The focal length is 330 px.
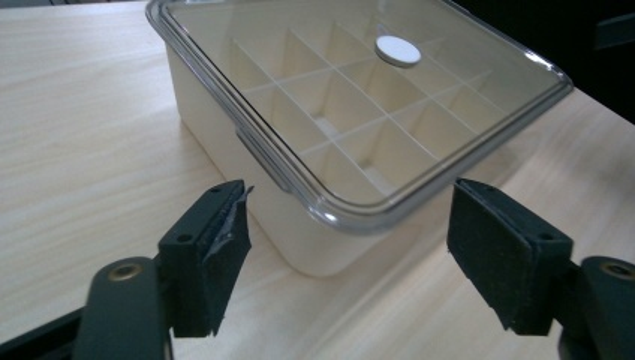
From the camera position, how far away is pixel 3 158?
0.658ft

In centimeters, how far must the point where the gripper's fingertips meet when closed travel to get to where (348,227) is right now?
2.2

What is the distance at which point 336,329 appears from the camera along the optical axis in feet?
0.616

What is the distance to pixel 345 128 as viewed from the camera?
0.278 m

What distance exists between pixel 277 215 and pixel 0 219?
0.504 ft

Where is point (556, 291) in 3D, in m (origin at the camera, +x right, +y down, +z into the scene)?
(0.049, 0.023, 0.066)

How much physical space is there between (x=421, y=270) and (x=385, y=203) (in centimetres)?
10.9

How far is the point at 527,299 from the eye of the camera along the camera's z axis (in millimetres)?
68

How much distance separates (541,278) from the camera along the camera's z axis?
2.61 inches

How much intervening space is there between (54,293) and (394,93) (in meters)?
0.277

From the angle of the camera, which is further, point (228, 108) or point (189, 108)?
point (189, 108)

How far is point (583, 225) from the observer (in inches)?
11.70

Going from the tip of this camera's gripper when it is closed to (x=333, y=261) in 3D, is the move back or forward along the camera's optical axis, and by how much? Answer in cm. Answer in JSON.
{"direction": "forward", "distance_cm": 6.7}

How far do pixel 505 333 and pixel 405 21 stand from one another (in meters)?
0.320

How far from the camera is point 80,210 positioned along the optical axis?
0.631 ft

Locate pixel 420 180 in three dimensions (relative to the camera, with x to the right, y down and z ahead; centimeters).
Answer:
(4.8, 0.0, 15.4)

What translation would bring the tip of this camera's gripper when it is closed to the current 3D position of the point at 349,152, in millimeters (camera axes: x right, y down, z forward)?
(14, -28, 124)

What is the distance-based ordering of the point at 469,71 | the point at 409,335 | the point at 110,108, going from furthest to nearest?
the point at 469,71, the point at 110,108, the point at 409,335

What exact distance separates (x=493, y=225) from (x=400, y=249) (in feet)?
0.525

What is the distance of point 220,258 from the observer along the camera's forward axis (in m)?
0.077

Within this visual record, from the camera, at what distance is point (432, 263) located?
232mm

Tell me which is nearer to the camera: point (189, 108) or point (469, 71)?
point (189, 108)

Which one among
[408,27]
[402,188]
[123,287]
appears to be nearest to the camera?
[123,287]

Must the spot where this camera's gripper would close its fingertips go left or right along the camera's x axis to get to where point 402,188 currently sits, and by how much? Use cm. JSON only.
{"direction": "right", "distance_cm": 2.9}

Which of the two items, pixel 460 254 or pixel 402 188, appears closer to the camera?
pixel 460 254

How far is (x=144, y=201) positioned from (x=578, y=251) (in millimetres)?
344

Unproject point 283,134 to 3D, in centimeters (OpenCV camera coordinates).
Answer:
(-2.6, -3.5, 24.7)
